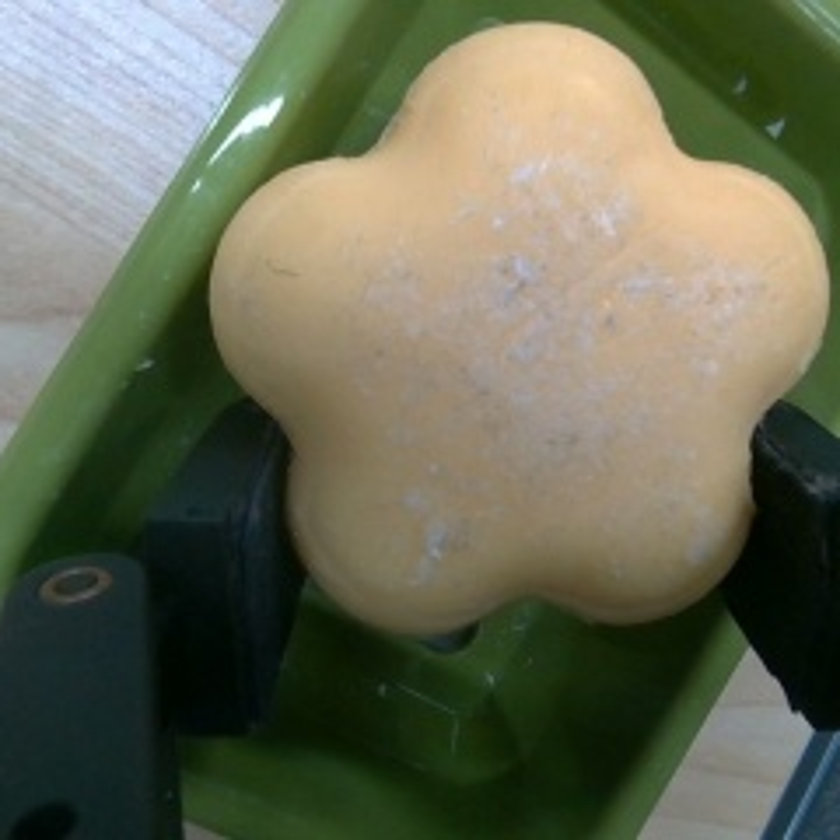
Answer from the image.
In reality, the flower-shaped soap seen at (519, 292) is 6.0 centimeters wide.
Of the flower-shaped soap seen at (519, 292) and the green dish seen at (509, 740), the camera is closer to the flower-shaped soap.
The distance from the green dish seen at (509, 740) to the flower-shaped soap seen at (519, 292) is 8.2 centimeters.
